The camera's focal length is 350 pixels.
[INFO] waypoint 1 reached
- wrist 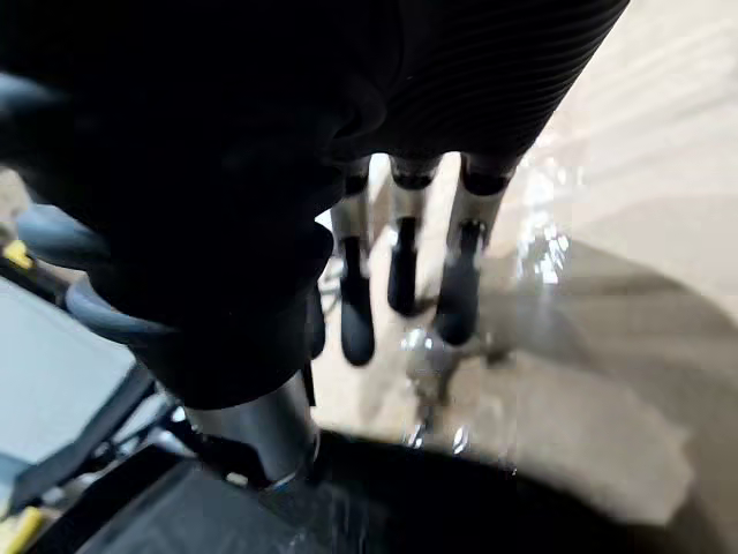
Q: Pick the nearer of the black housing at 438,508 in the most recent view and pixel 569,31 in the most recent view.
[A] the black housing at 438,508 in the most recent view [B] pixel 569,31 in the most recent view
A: [B]
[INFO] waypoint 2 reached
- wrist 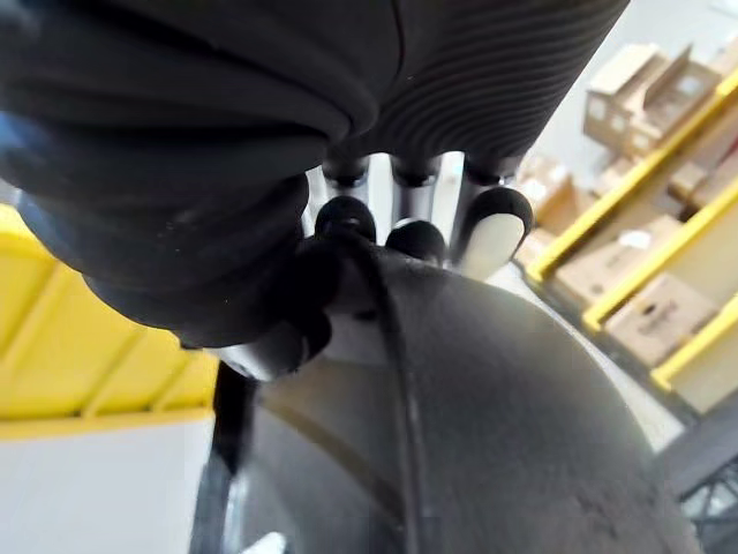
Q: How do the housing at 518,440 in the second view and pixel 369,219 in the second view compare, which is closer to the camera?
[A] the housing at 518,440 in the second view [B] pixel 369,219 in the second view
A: [A]
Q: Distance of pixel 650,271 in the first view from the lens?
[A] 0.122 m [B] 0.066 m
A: [A]
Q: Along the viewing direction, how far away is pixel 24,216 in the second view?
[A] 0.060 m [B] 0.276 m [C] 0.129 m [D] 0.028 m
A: [A]
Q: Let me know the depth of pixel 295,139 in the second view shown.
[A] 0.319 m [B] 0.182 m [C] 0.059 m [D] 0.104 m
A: [C]
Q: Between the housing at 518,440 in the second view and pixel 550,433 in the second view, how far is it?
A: 0.009 m
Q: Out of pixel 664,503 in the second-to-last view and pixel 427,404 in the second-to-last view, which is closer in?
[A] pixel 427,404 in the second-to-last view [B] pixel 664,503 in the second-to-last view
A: [B]
